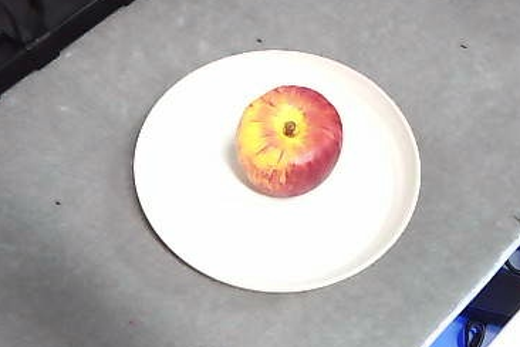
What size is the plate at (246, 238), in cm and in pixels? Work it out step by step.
Physical size: about 20.7 cm
Opposite edges: (134, 172), (419, 172)
Size in the image = 419 - 134 = 285 px
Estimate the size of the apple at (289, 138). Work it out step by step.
Physical size: about 7.7 cm
Opposite edges: (289, 86), (289, 195)
Size in the image = 195 - 86 = 109 px
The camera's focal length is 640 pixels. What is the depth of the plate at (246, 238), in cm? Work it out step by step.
Distance from the camera = focal length * physical size / size in the image = 640 * 20.7 / 285 = 46.5 cm
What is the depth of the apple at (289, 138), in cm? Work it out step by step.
Distance from the camera = focal length * physical size / size in the image = 640 * 7.7 / 109 = 45.2 cm
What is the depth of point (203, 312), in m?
0.435
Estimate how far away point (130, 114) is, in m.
0.511
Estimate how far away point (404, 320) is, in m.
0.425
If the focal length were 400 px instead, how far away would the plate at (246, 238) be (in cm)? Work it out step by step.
Distance from the camera = focal length * physical size / size in the image = 400 * 20.7 / 285 = 29.1 cm
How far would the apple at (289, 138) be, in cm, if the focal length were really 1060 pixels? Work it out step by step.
Distance from the camera = focal length * physical size / size in the image = 1060 * 7.7 / 109 = 74.9 cm
